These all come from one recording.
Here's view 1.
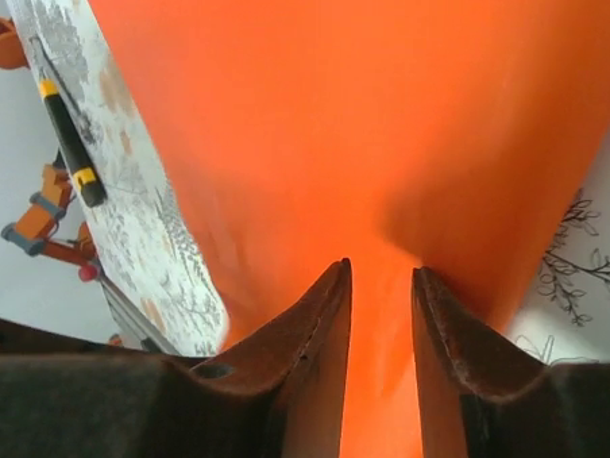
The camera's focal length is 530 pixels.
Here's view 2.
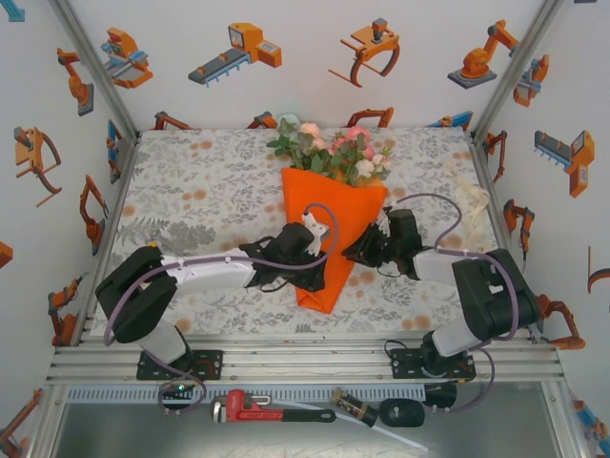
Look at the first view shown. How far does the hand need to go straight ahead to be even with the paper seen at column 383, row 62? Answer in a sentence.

In the gripper's forward direction, the gap from the tips to the paper seen at column 383, row 62 measures 3.9 centimetres.

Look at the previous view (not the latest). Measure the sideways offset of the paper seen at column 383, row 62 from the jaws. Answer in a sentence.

The TCP must translate sideways to align with the paper seen at column 383, row 62, by 0.1 centimetres right.

